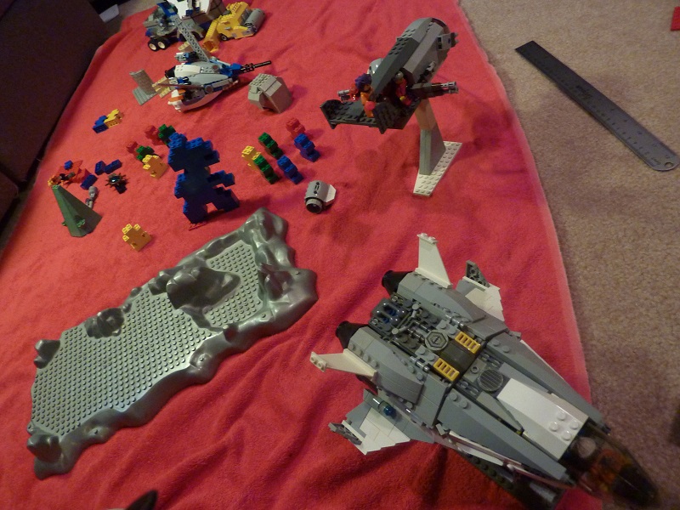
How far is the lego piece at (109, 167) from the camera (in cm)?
97.9
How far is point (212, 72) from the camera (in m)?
0.837
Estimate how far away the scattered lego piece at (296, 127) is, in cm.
79.0
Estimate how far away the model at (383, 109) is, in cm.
61.0
